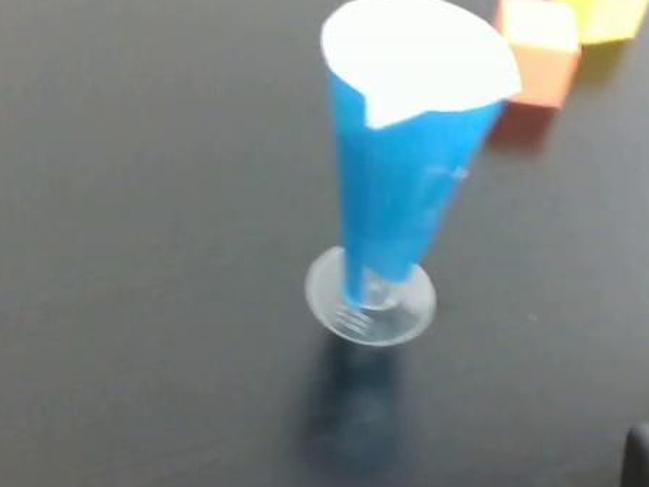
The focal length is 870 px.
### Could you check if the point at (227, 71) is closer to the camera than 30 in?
yes

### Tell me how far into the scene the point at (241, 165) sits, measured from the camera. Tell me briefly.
Maybe 15.8 in.

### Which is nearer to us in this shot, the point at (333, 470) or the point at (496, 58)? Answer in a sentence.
Pretty sure it's the point at (496, 58).

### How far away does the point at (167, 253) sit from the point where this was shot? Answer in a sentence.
It's 14.3 in away.

